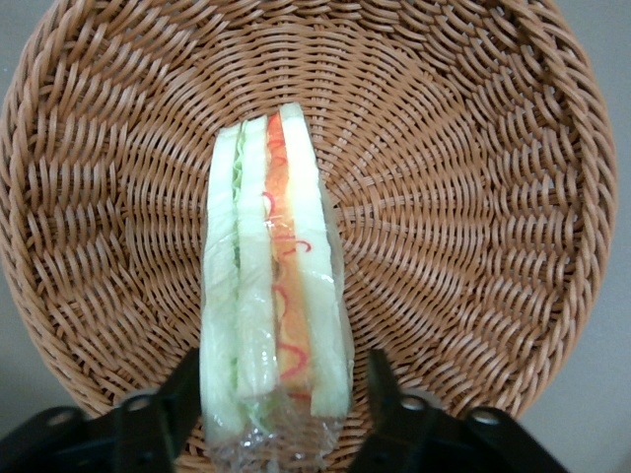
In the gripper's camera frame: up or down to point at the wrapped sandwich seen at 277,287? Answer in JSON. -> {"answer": "up"}
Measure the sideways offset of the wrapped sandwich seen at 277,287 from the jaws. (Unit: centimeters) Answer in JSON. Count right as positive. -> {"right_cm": -0.2}
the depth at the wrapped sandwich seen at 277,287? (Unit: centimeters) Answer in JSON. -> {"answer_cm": 13.3}
